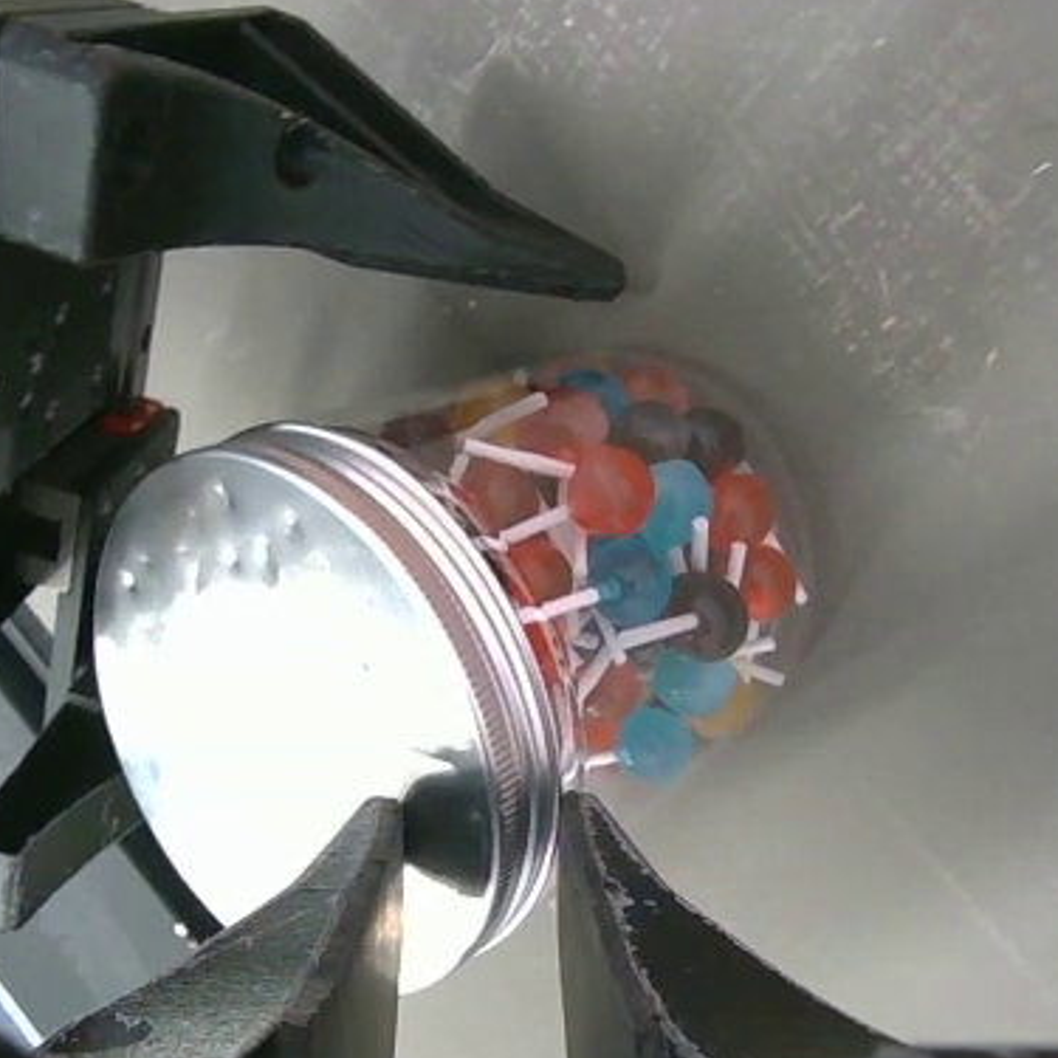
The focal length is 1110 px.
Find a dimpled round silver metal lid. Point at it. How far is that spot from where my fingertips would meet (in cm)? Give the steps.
Where the fingertips would meet: pixel (482, 822), depth ≈ 14.9 cm
Dimpled round silver metal lid: pixel (314, 647), depth ≈ 14.8 cm
Ahead = object depth - fingertip depth = 14.8 - 14.9 = -0.1 cm
Right of the fingertips ≈ -2.3 cm
Down from the fingertips ≈ -2.3 cm
Distance = √(ahead² + right² + down²) = √((-0.1)² + (-2.3)² + (-2.3)²) = 3.3 cm
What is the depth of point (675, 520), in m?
0.182
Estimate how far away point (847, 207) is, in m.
0.192
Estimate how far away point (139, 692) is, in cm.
17.3
